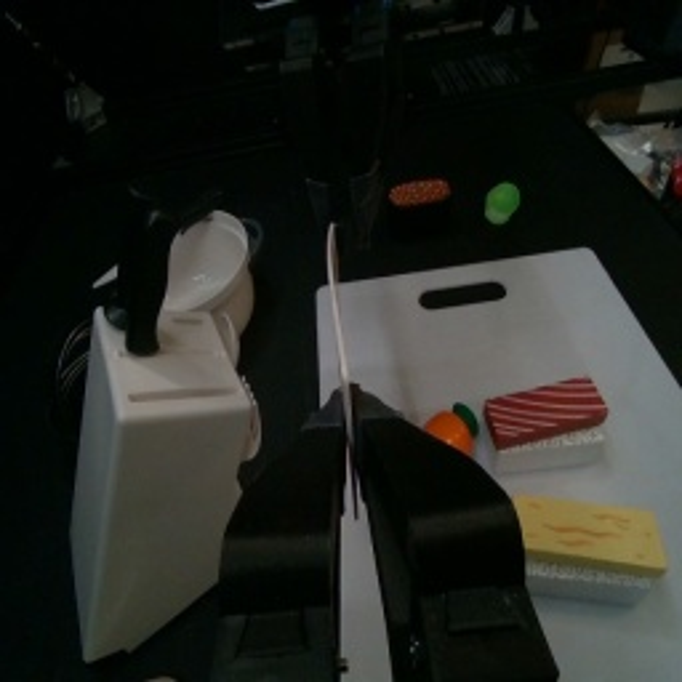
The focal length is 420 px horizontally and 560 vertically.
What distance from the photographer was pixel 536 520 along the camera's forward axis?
250 millimetres

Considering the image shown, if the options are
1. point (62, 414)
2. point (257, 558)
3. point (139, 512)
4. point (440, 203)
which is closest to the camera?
point (257, 558)

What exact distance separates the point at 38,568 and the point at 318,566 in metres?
0.347

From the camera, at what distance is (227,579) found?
0.069 meters

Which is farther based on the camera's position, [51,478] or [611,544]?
[51,478]

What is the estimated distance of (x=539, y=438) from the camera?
29.8cm

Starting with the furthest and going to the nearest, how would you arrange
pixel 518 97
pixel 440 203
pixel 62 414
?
pixel 518 97 > pixel 440 203 > pixel 62 414

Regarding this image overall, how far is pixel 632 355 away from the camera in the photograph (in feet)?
1.172

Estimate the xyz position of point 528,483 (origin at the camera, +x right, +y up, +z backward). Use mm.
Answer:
(135, -76, -301)

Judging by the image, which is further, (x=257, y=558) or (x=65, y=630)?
(x=65, y=630)

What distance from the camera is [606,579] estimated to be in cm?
23.6

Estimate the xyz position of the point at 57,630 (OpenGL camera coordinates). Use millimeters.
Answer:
(-195, -147, -283)

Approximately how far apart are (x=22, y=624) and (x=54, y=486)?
8.9 cm

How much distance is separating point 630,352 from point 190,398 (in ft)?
1.177

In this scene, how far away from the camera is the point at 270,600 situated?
0.069 meters

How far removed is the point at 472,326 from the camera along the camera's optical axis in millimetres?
400

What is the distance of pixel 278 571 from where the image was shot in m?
0.070

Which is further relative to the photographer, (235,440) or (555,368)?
(555,368)

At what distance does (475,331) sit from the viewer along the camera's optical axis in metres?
0.396

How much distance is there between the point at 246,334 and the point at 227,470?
0.204 m

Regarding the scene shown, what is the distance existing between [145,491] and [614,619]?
0.901 ft

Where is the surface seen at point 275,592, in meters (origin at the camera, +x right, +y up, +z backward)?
(-0.011, -0.031, -0.069)

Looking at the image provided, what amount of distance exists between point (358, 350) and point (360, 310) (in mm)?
45
